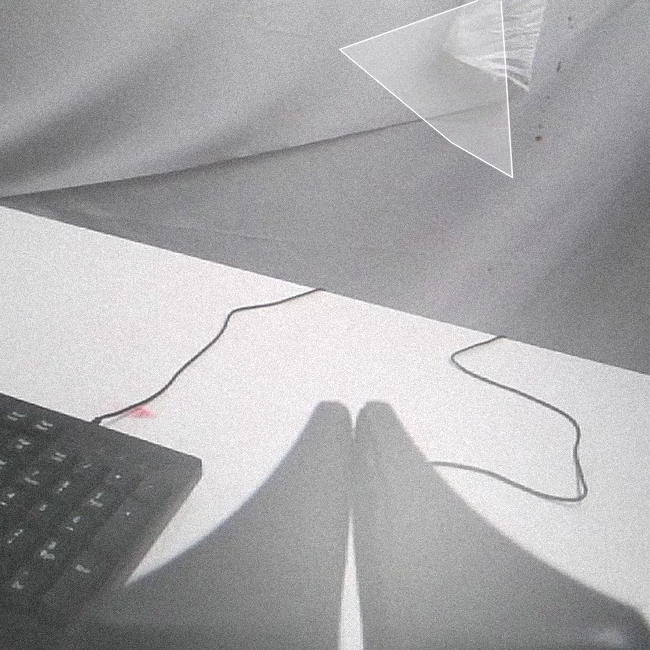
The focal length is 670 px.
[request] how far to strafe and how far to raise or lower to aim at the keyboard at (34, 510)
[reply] left 15.7 centimetres / down 14.7 centimetres
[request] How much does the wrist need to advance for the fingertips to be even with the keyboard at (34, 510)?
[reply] 18.4 centimetres
